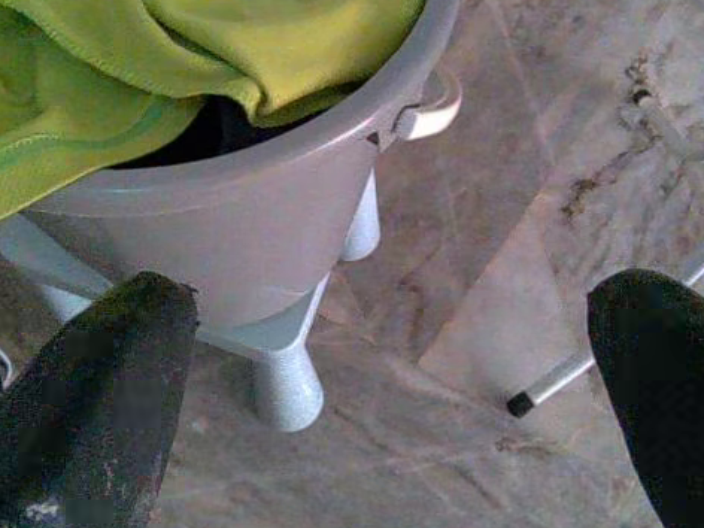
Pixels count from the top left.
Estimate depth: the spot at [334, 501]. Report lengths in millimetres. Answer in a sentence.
Measured from the camera, the spot at [334, 501] is 746 mm away.
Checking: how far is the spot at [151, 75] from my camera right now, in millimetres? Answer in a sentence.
Seen from the camera, the spot at [151, 75] lies at a depth of 249 mm.
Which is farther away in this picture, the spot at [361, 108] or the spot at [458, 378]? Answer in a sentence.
Of the pair the spot at [361, 108] and the spot at [458, 378], the one farther out is the spot at [458, 378].
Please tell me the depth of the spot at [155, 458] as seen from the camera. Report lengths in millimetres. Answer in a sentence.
The distance between the lens and the spot at [155, 458] is 82 mm.
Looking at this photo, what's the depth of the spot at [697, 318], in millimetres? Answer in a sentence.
The spot at [697, 318] sits 77 mm from the camera.
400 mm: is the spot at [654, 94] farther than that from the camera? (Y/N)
Y
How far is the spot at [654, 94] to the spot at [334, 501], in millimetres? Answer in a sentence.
The direct distance between the spot at [654, 94] and the spot at [334, 501] works out to 847 mm.
